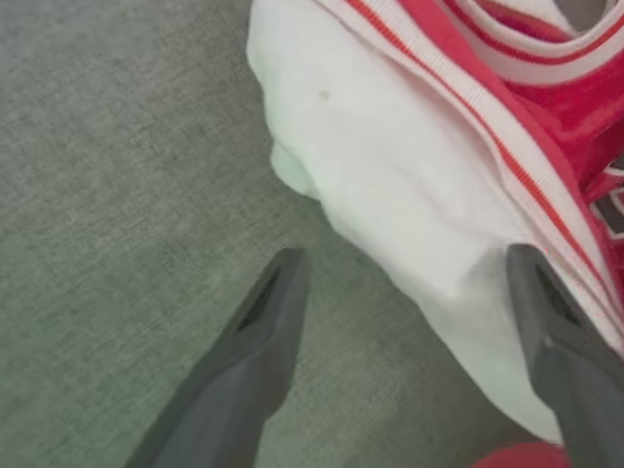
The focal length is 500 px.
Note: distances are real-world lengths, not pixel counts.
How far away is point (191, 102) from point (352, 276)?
62 millimetres

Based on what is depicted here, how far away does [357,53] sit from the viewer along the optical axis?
0.099m

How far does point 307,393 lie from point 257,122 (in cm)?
7.3

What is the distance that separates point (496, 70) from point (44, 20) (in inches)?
4.46

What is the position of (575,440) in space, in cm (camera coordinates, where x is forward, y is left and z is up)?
(6.8, -3.7, -3.0)

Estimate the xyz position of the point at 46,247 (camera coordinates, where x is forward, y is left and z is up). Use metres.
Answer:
(0.128, 0.060, -0.003)

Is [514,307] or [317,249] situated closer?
[514,307]

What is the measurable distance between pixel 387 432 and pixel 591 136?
0.338ft

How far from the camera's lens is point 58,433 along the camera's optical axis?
12.9cm

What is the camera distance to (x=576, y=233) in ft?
0.371

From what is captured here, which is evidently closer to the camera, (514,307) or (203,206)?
(514,307)

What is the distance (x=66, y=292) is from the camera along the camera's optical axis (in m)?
0.129

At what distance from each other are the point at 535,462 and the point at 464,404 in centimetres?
3.6

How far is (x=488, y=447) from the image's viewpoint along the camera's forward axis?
15.0cm

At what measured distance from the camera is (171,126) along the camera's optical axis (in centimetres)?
13.3

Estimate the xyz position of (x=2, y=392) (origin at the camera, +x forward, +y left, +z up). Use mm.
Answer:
(127, 67, -34)

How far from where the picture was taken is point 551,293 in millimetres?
82

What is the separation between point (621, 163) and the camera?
0.421 feet

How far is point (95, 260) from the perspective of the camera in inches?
5.12

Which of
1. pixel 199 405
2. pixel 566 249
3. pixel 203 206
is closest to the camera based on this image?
pixel 199 405

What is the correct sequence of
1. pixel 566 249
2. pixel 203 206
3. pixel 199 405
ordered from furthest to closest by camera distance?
pixel 203 206
pixel 566 249
pixel 199 405

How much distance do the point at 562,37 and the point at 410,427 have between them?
0.120 m
